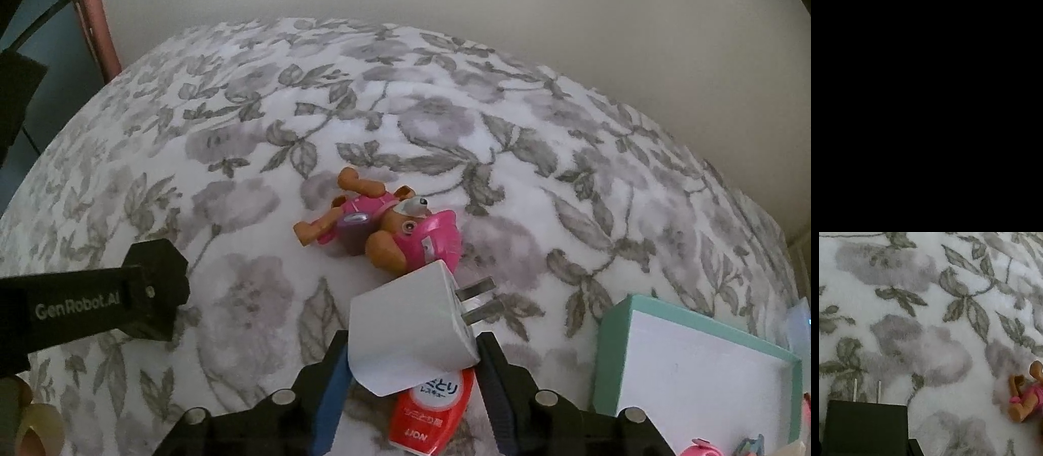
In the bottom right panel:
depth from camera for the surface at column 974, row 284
7.7 inches.
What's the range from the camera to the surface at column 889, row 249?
6.6 inches.
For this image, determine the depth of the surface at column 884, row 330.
5.8 inches.
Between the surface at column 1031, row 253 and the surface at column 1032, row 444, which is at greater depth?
The surface at column 1031, row 253.
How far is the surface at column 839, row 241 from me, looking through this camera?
6.1 inches.
